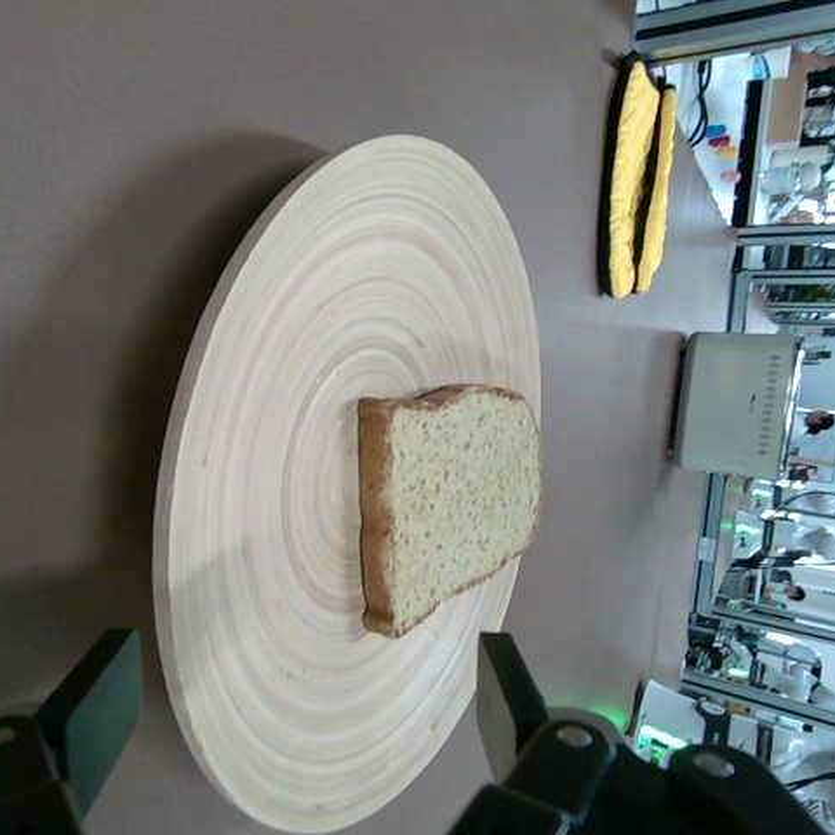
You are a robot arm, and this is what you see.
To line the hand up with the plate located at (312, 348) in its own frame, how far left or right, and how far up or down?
left: 0.2 inches and up: 3.3 inches
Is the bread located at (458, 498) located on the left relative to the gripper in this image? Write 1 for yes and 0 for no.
0
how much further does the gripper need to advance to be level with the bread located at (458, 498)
7.8 inches
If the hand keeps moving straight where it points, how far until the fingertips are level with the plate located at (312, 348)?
4.7 inches
